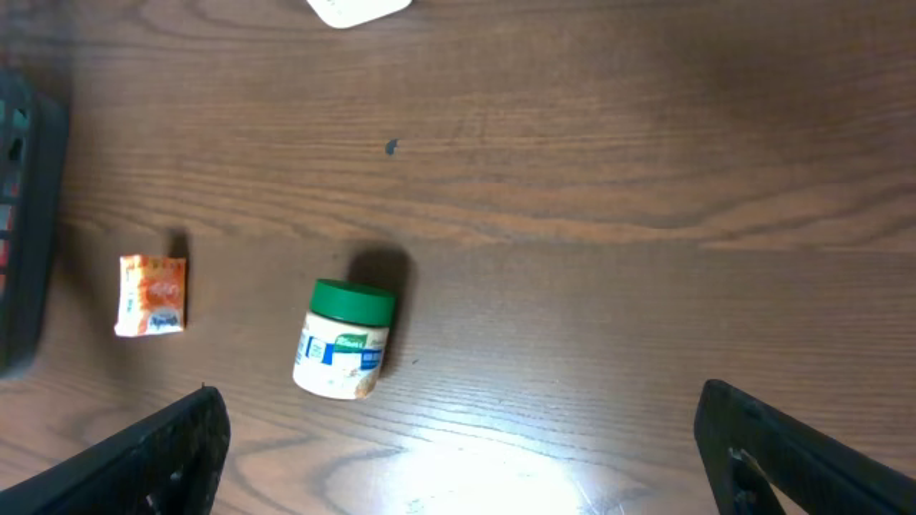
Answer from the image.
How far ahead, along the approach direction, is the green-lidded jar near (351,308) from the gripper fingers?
About 0.229 meters, forward only.
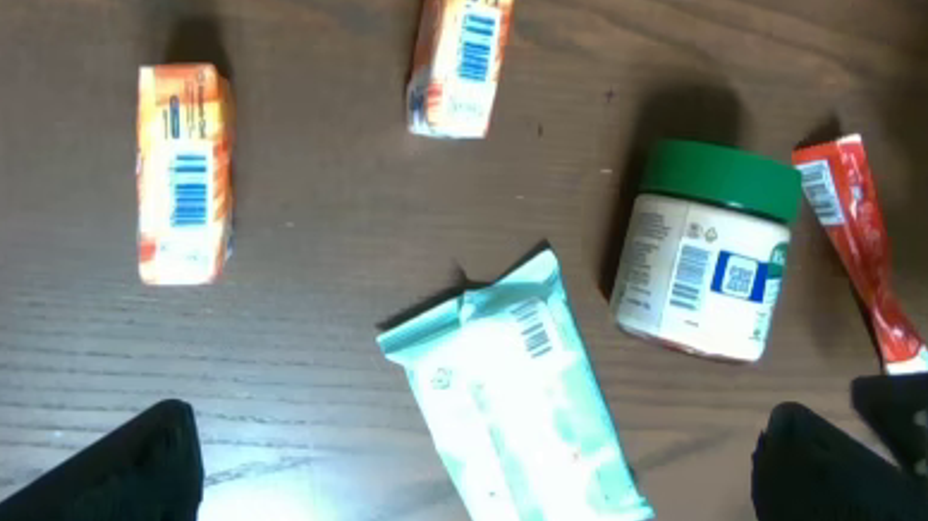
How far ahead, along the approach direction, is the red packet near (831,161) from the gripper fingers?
About 0.273 meters, forward only.
